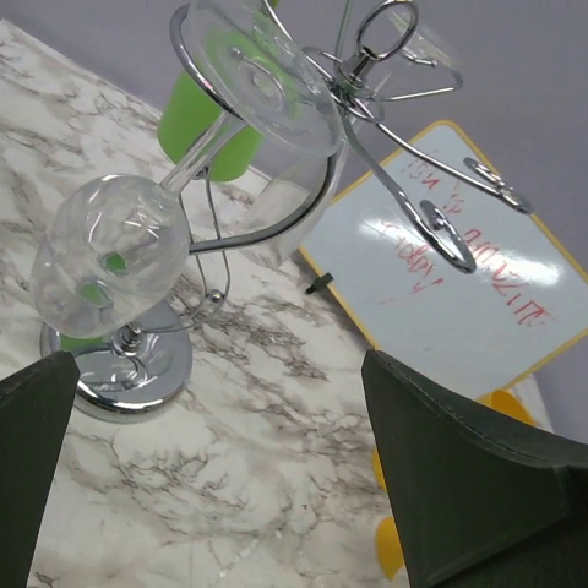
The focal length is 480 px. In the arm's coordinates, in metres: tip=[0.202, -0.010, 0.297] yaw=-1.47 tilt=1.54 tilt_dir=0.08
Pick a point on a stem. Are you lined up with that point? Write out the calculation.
Stem: at (226, 125)
Going straight down, the gripper lands at: (13, 535)
Error right in the picture ≈ 0.012 m
Error up in the picture ≈ 0.170 m
Picture right, in the arm's axes = (cos(yaw), sin(yaw)) = (cos(-1.47), sin(-1.47)) = (0.101, -0.995)
Picture up, in the arm's axes = (-sin(yaw), cos(yaw)) = (0.995, 0.101)
Move = error right · picture right + error up · picture up = 0.012 · (0.101, -0.995) + 0.170 · (0.995, 0.101) = (0.170, 0.005) m
Target = tip + move = (0.202, -0.010) + (0.170, 0.005) = (0.372, -0.005) m
Distance to move = √(0.170² + 0.005²) = 0.170 m
Lined up (within 0.02 m)? 0.170 ≥ 0.02, so no
